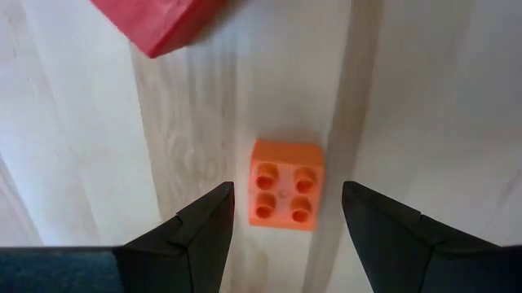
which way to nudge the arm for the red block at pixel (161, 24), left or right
Left, no doubt.
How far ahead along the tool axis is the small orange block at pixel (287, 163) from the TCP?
Estimated 0.5 cm.
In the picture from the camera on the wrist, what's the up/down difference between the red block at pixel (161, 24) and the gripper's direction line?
Jog 6.4 cm up.
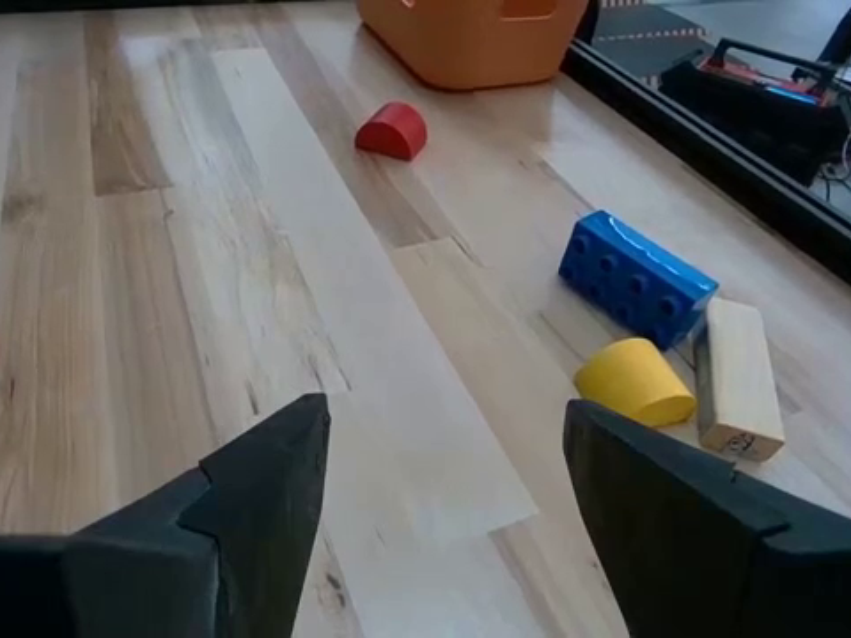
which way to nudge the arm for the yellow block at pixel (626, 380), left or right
Right, no doubt.
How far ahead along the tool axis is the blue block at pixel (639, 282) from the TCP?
Estimated 14.3 cm.
